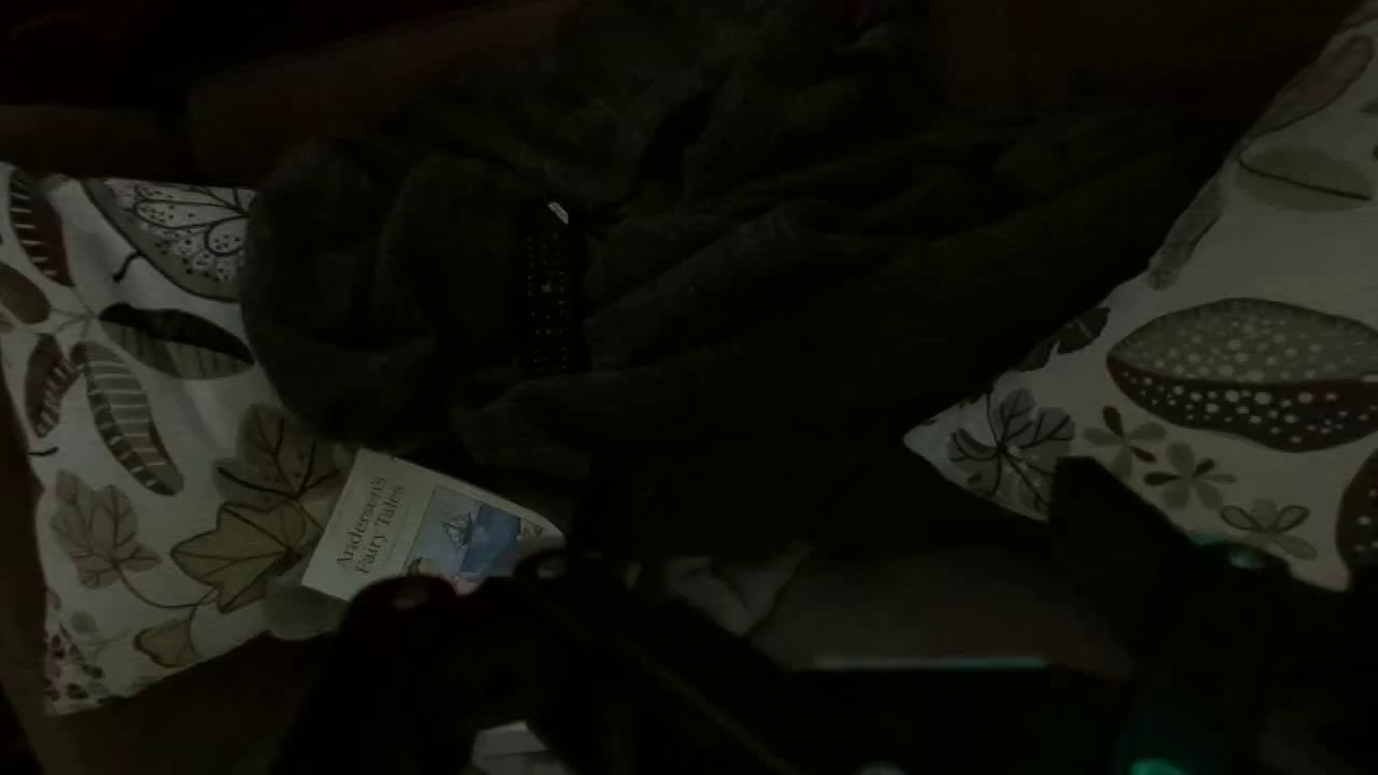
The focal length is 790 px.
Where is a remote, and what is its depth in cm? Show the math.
Pixel: (551, 292)
Endpoints: (542, 201), (552, 374)
Span in pixels = √((552 − 542)² + (374 − 201)²) = 173 px
Actual span ≈ 14.9 cm
Distance from the camera = focal length × actual span / span in pixels = 790 × 14.9 / 173 = 68.0 cm
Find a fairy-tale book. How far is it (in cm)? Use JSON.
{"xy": [421, 526], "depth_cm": 65.9}
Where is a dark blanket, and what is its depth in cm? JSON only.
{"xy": [775, 280], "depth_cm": 61.3}
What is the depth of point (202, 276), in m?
0.637
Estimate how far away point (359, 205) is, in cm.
65.7
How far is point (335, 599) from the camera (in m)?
0.714
